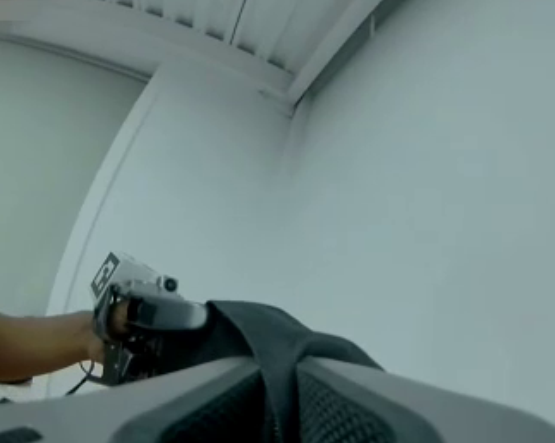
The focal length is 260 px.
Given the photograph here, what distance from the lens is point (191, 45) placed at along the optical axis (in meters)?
1.516

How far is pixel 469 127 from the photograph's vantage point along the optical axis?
0.514m

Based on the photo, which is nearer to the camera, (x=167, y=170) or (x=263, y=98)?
(x=167, y=170)

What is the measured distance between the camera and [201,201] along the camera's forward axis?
1459 millimetres

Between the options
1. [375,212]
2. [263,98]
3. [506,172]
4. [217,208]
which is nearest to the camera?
[506,172]

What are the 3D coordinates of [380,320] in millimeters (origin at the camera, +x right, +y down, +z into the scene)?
(236, 225, 549)

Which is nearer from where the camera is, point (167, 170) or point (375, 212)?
point (375, 212)

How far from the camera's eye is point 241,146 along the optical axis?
161.4 cm

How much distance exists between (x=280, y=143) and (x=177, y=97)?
73.9 cm

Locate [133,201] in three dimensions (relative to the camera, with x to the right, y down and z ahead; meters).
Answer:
(-0.794, -0.113, 1.328)

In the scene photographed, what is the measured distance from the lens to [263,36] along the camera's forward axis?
60.00 inches

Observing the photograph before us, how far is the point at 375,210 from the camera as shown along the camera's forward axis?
731 mm

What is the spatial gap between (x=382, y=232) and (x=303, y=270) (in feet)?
1.199

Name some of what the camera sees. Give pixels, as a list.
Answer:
- black strap (274, 340)

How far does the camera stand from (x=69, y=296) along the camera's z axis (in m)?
1.117

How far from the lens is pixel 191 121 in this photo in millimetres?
1531

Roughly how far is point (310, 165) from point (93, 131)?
143.2cm

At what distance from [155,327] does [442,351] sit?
463 mm
